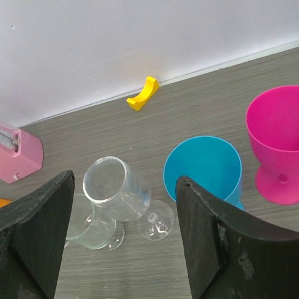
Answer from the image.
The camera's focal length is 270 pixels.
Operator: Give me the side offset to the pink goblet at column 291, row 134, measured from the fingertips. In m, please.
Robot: From here, 0.205 m to the right.
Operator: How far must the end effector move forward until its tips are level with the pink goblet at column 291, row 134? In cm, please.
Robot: The pink goblet at column 291, row 134 is 14.4 cm ahead.
